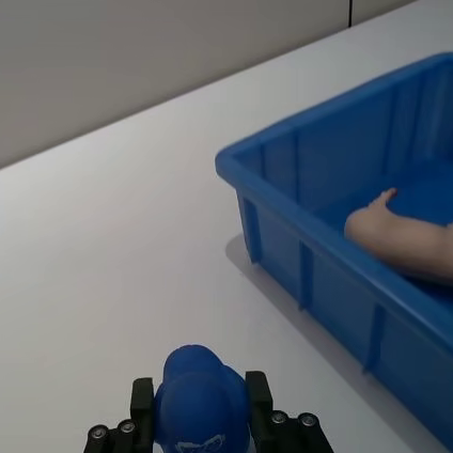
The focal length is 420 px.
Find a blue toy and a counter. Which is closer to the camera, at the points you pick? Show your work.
Blue toy: at (201, 416), depth ≈ 14.6 cm
Counter: at (26, 299), depth ≈ 27.4 cm
Depths: 14.6 < 27.4
Answer: blue toy
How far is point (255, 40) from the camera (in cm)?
49.2
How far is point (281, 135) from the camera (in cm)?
22.4
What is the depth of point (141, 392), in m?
0.161
